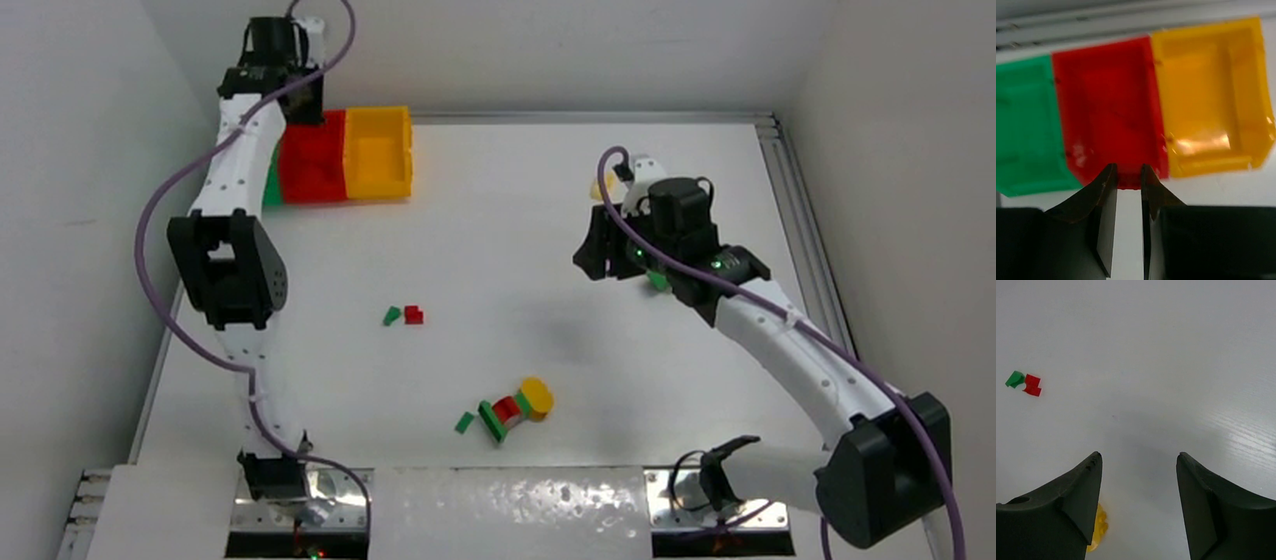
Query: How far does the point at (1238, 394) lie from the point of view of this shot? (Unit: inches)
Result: 11.8 in
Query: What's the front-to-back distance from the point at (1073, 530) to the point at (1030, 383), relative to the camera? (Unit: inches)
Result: 12.4 in
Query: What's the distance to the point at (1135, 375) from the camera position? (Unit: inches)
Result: 13.7 in
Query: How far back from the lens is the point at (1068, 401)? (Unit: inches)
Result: 15.0 in
